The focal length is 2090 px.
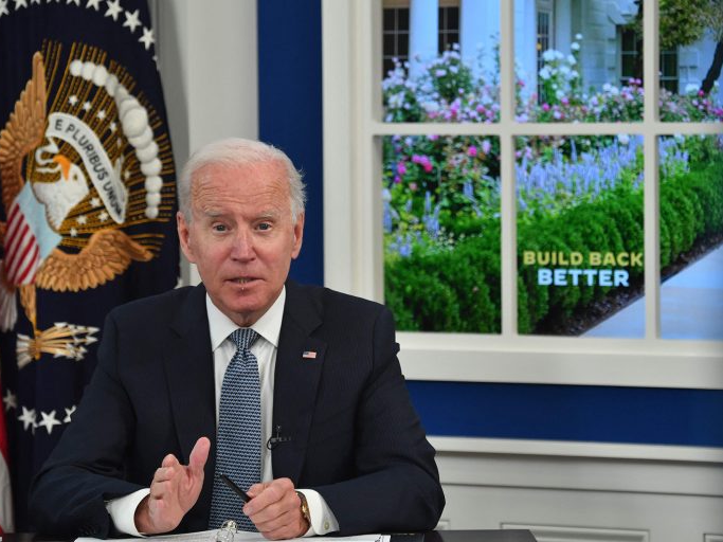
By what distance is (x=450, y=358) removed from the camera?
539 cm

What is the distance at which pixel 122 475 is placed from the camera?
12.0 ft

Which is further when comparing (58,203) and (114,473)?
(58,203)

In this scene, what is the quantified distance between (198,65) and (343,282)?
0.71 m

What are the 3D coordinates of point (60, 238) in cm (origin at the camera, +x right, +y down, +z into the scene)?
(-75, -8, 522)

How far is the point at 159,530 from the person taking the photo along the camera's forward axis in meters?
3.05

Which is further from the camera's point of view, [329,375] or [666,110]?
[666,110]

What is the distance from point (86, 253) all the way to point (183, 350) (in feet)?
5.25

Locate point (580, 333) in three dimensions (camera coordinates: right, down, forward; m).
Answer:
(0.58, 0.17, 5.57)

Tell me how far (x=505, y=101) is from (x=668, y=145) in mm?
440

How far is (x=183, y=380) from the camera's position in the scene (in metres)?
3.62

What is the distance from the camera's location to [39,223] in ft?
17.1

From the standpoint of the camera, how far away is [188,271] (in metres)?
5.76

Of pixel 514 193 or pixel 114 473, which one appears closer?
pixel 114 473

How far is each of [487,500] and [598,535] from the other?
0.98ft

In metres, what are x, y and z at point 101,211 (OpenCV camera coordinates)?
(-0.65, -0.15, 5.23)

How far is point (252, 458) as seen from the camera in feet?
11.4

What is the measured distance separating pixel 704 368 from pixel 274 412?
186cm

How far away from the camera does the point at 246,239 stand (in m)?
3.53

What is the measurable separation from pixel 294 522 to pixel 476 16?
9.31 ft

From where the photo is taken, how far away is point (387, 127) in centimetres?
556
